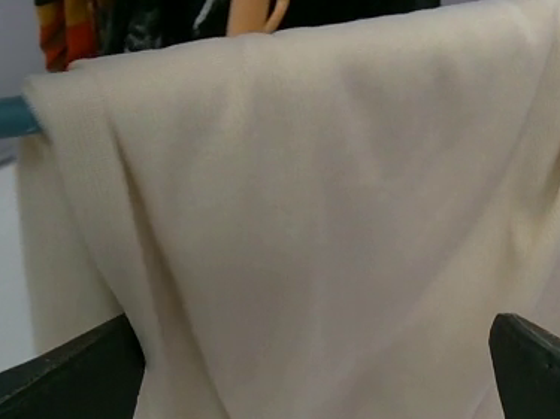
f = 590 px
Compare the depth of the surface at column 179, row 264 and the surface at column 280, row 361. Which is farther?
the surface at column 280, row 361
Straight-line distance, the hanging cloth at column 347, row 216 to the surface at column 280, row 361 (inches)?
1.6 inches
How far does the hanging cloth at column 347, row 216 lie from the point of view of this shot (inches)?
5.4 inches
